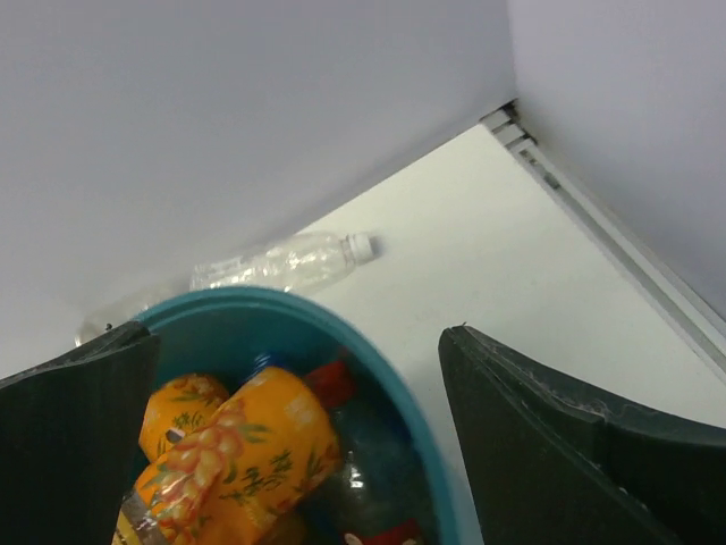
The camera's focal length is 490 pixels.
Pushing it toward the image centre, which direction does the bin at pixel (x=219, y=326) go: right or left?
Right
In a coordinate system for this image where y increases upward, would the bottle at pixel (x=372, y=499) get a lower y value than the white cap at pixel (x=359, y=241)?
Yes
